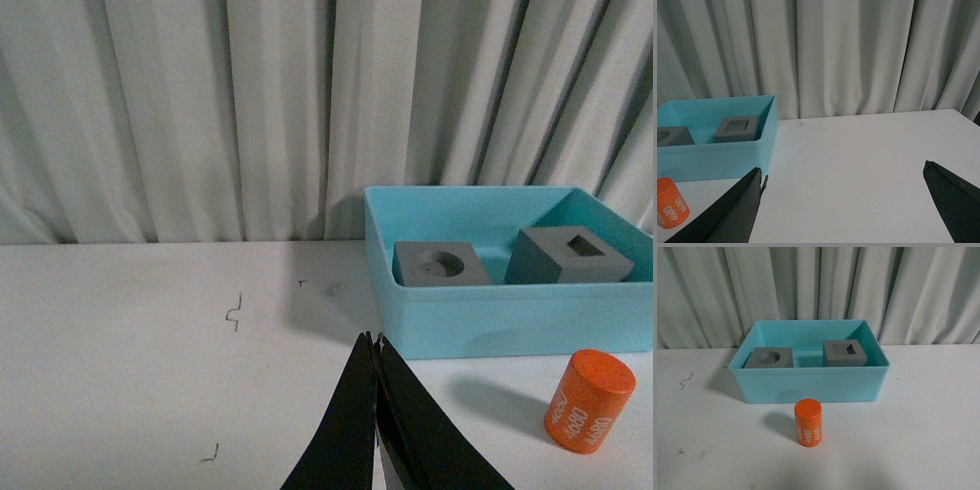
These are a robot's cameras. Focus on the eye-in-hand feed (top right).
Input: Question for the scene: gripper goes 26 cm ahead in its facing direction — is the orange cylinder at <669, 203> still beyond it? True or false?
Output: False
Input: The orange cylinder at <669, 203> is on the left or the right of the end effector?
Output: Left
